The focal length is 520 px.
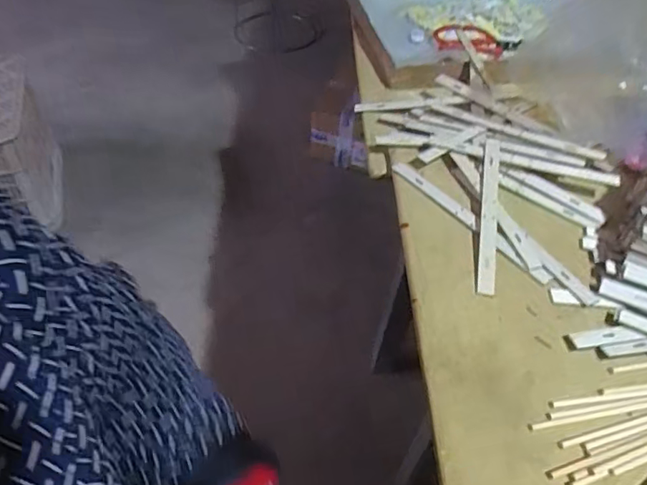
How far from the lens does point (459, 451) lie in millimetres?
372

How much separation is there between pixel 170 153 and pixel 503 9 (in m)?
1.076

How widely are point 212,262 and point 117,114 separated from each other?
68.1 cm

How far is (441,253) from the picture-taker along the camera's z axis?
49.1 cm

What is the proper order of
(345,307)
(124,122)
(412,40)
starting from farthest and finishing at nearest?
(124,122)
(345,307)
(412,40)

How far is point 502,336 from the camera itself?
43.9 cm

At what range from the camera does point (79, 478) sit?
0.617 ft

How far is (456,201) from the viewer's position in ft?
1.754

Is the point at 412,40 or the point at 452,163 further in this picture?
the point at 412,40

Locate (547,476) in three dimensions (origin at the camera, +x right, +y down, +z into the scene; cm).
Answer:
(15.6, 16.3, 36.4)

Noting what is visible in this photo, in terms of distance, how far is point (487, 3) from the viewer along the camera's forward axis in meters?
0.840

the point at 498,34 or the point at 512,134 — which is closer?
the point at 512,134

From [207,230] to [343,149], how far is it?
461mm

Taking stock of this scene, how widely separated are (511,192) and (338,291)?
796 millimetres

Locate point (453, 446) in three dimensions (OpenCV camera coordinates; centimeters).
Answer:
(9.3, 14.6, 37.4)

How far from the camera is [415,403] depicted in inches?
43.34

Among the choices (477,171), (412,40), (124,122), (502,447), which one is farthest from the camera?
(124,122)

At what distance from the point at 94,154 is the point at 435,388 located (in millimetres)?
1498

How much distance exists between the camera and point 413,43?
2.543 ft

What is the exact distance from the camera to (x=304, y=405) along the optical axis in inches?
46.07

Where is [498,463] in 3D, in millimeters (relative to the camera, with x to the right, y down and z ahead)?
(123, 155, 369)

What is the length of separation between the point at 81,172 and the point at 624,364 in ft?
5.188

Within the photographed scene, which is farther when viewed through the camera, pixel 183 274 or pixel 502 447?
pixel 183 274
